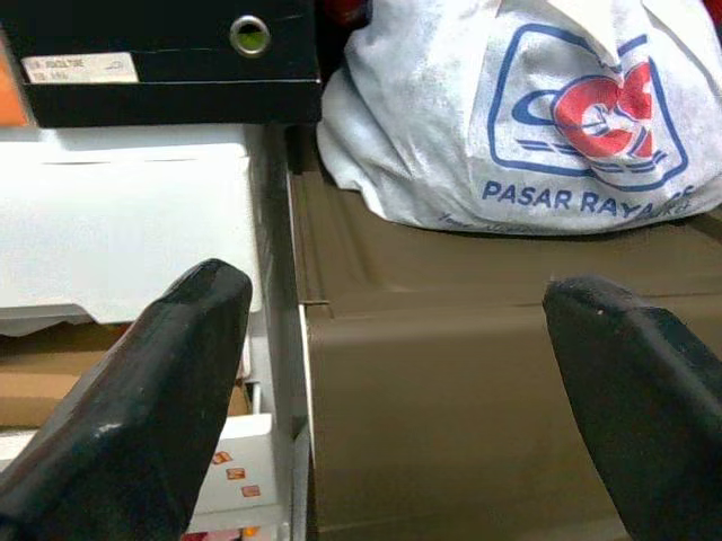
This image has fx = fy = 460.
Which has the larger distance to the camera, pixel (36, 393) or pixel (450, 209)?
Answer: Pixel (36, 393), by depth.
Need depth of pixel (592, 237) from the camera. No need to be exact.
Answer: Pixel (592, 237) sits about 38cm away.
Which is closer to the camera if you compare pixel (425, 29) and pixel (495, 469)?
Answer: Pixel (495, 469) is in front.
